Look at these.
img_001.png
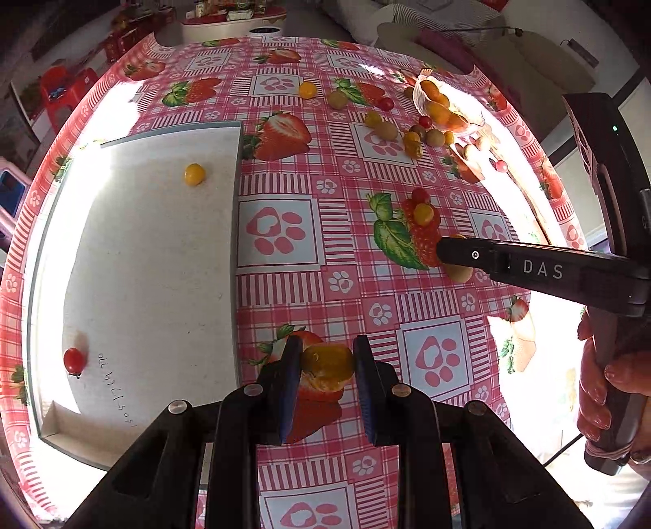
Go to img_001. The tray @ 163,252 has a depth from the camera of 168 millimeters.
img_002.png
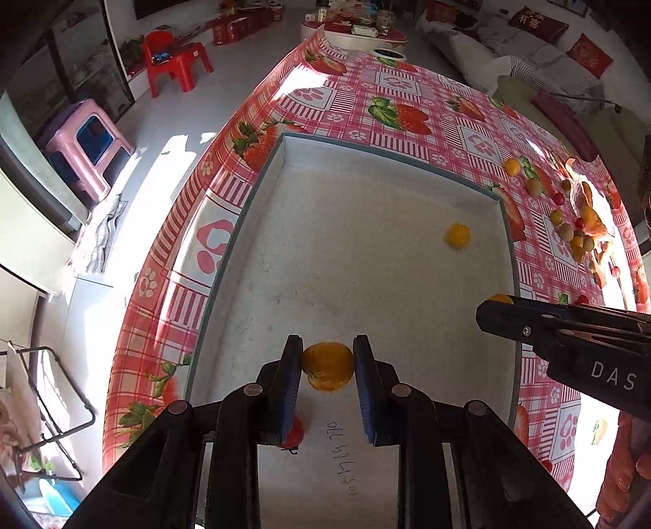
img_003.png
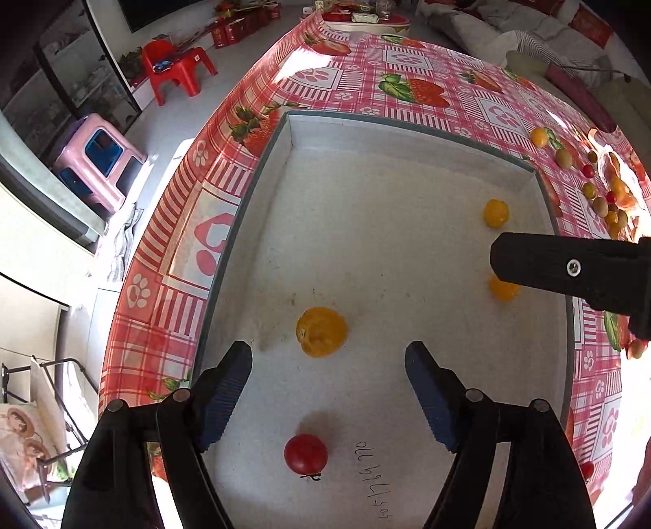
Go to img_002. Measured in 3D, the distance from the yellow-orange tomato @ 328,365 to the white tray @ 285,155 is 177 millimeters.
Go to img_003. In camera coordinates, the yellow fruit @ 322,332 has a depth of 113 millimeters.
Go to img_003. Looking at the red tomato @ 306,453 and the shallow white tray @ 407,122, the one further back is the shallow white tray.
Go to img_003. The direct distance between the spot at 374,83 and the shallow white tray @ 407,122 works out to 143 millimeters.
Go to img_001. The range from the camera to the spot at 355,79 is 309 millimeters.
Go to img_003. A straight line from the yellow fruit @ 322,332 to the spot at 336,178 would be 112 millimeters long.
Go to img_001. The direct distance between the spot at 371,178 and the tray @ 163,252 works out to 205 millimeters.
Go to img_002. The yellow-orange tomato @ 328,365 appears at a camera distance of 108 millimeters.
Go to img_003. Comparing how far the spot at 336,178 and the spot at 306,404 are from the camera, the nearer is the spot at 306,404.
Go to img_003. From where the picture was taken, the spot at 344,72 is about 239 millimeters away.
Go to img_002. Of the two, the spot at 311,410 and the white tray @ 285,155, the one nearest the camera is the spot at 311,410.
